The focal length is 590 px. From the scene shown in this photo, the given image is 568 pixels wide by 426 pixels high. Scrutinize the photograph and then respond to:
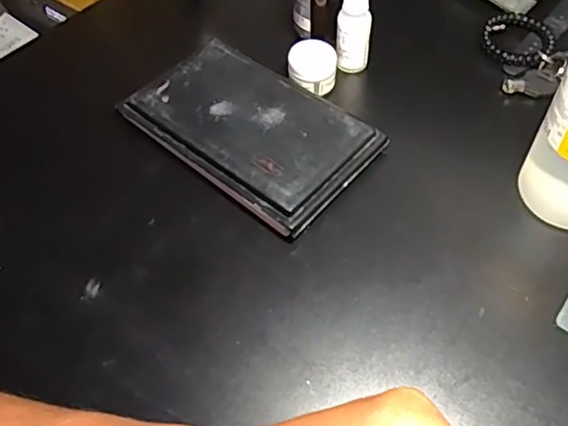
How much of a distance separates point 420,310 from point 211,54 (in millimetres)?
225

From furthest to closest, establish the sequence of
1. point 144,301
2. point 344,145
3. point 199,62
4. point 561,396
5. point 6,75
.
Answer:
point 6,75 > point 199,62 > point 344,145 > point 144,301 > point 561,396

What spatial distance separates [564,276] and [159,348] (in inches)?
8.84

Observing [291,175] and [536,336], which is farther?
[291,175]

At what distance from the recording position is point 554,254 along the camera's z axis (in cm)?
33.9

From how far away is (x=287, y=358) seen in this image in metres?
0.307

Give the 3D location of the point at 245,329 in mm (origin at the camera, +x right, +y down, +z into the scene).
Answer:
(-20, 61, 319)

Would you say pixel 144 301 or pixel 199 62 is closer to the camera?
pixel 144 301

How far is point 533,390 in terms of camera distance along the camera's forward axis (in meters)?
0.296

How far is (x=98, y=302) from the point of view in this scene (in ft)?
1.081

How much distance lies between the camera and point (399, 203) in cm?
36.2

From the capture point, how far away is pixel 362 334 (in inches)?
12.33

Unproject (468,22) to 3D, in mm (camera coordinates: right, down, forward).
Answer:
(152, -157, 476)

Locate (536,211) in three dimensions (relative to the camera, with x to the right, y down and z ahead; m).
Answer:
(0.153, -0.002, 0.355)

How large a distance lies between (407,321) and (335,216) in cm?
7.7

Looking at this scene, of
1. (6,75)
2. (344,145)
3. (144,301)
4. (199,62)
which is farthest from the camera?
(6,75)

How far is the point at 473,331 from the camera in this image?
1.028ft

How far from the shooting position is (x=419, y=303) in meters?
0.323

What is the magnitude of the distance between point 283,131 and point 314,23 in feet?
0.342

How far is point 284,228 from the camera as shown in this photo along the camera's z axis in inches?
13.46

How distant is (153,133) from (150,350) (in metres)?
0.141

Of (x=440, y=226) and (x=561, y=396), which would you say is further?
(x=440, y=226)

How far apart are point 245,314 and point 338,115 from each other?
14.2 centimetres
